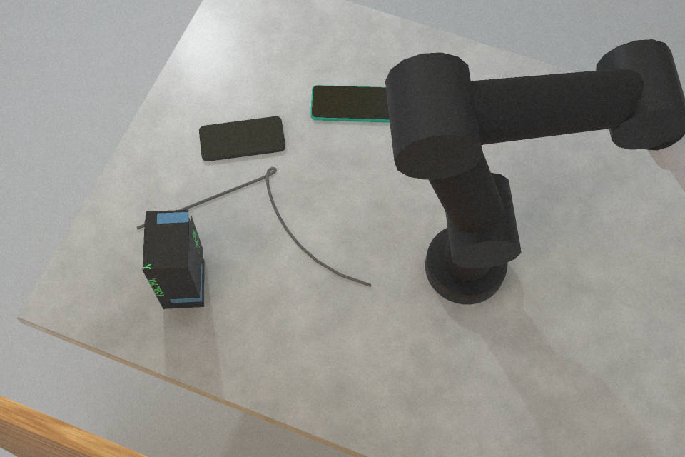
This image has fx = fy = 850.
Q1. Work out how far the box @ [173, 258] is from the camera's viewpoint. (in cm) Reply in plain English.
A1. The camera is 122 cm from the box @ [173, 258].

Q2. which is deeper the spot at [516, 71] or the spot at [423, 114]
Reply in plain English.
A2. The more distant is the spot at [516, 71].

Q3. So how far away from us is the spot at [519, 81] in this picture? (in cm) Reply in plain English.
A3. Depth: 100 cm.

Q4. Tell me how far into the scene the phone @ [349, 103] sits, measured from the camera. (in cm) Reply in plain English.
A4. The depth is 152 cm.

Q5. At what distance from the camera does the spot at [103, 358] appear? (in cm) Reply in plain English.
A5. Around 203 cm.

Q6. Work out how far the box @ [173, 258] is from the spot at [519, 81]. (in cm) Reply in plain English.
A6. About 54 cm apart.

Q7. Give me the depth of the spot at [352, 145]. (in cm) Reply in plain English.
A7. The camera is 149 cm from the spot at [352, 145].

